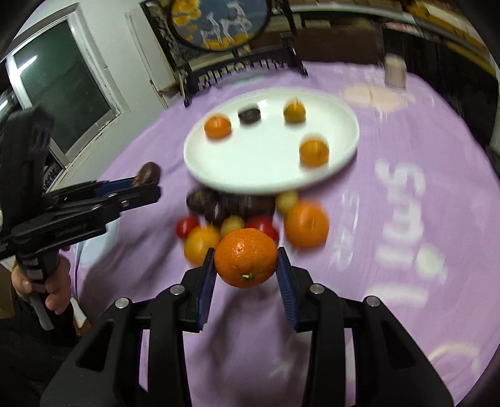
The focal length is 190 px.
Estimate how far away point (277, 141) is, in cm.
26.5
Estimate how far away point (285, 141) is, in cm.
25.9
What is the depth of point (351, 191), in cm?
18.9
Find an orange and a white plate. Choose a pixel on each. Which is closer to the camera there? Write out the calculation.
Orange: pixel (245, 257), depth ≈ 9.8 cm
White plate: pixel (257, 160), depth ≈ 25.0 cm
Comparison: 9.8 < 25.0
Closer to the camera: orange
